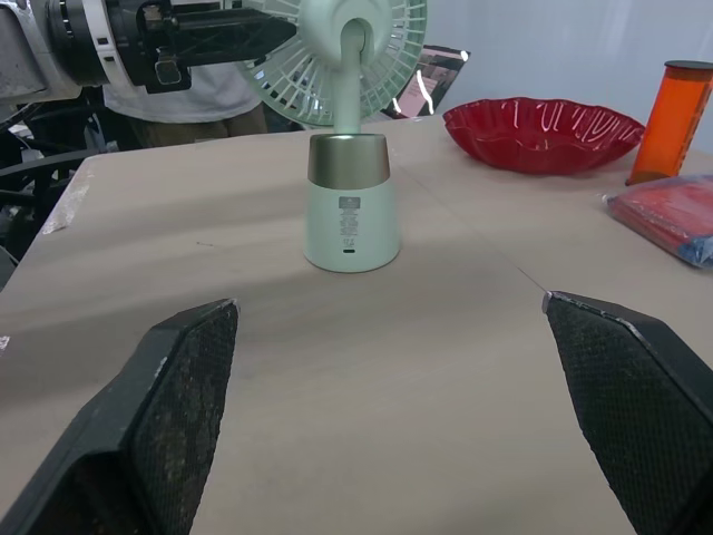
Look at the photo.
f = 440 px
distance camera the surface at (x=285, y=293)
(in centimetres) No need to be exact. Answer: It's roughly 32 cm from the lens.
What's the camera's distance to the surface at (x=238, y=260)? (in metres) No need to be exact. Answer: Roughly 0.36 m from the viewpoint.
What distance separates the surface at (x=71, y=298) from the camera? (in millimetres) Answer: 323 mm or so.
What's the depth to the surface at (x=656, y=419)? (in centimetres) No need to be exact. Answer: 6 cm, roughly.
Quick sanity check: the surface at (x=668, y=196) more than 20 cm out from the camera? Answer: yes
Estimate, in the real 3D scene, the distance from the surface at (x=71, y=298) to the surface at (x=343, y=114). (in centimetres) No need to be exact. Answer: About 24 cm apart.
